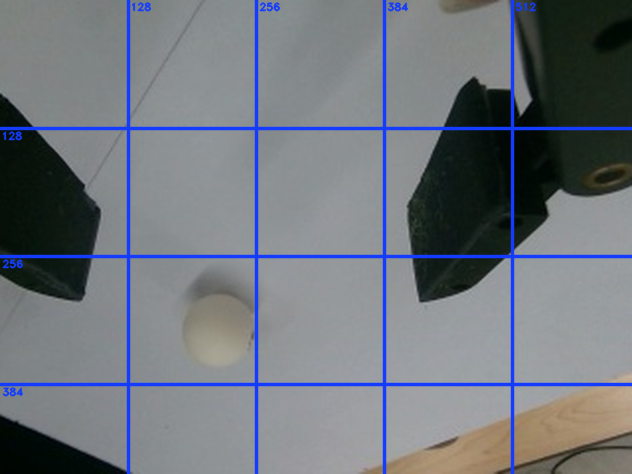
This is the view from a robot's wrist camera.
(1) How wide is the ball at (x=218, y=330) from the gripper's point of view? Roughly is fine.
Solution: 38 mm
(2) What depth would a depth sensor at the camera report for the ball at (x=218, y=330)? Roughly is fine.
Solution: 218 mm
